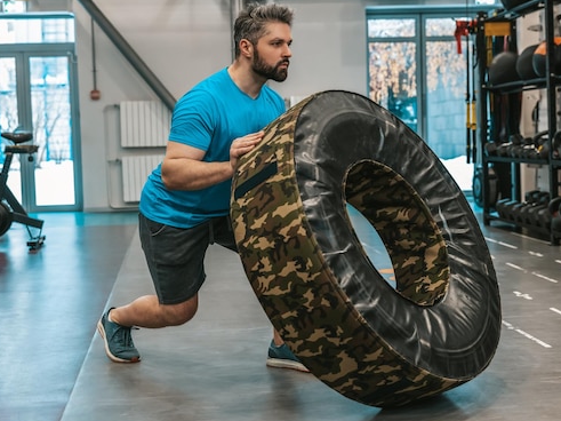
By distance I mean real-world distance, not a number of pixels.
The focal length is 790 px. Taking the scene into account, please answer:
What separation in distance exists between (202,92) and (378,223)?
80 centimetres

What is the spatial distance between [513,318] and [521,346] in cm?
53

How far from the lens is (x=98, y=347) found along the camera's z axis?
11.3 ft

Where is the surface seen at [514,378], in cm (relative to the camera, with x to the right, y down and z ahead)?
(84, 60, 288)

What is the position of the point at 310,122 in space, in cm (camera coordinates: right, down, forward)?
(9, -27, 246)

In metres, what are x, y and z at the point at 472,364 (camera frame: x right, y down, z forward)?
(0.60, 0.48, 2.48)

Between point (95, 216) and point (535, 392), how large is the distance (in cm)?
794

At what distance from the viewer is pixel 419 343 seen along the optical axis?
2.34m

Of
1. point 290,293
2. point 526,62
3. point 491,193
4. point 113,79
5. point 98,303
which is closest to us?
point 290,293

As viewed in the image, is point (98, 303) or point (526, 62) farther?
point (526, 62)

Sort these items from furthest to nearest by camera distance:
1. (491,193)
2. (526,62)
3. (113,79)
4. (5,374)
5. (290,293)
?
1. (113,79)
2. (491,193)
3. (526,62)
4. (5,374)
5. (290,293)

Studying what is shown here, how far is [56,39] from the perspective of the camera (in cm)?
1056

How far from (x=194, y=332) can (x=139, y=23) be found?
24.4 feet

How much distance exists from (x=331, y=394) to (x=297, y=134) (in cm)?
93

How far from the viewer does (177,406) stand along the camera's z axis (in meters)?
2.64

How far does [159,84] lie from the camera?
1017 cm

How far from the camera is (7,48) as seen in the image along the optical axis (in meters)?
10.5

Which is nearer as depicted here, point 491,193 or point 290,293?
point 290,293

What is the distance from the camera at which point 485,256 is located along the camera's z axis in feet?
9.20

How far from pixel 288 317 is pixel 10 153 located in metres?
5.35

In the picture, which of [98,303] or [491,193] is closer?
[98,303]

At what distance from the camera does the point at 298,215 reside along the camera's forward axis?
2.26m

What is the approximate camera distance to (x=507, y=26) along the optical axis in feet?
24.5
